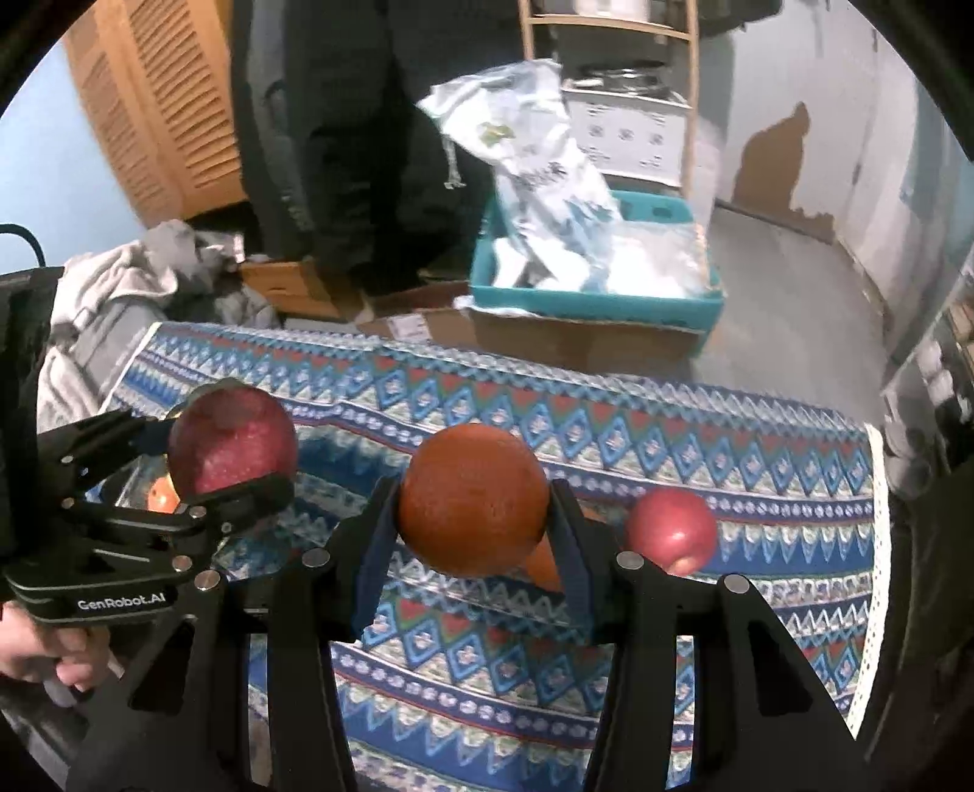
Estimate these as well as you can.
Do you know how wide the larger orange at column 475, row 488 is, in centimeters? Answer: 4.0
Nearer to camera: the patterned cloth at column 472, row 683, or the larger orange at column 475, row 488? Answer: larger orange
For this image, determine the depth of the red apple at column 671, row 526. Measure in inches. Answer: 8.6
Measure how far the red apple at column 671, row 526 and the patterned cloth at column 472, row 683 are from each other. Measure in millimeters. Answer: 185
